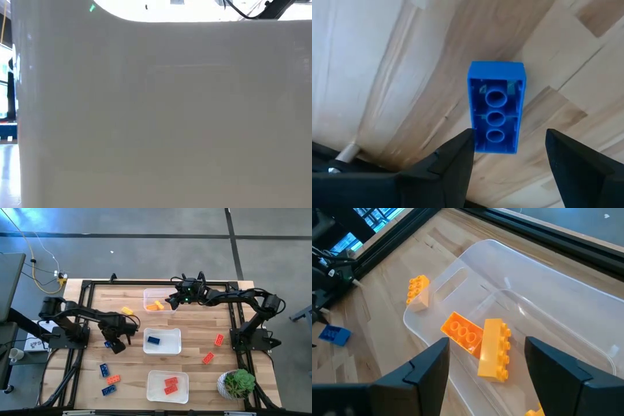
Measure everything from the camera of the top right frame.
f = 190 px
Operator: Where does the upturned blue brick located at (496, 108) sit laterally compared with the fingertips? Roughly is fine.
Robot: Left 1 centimetre.
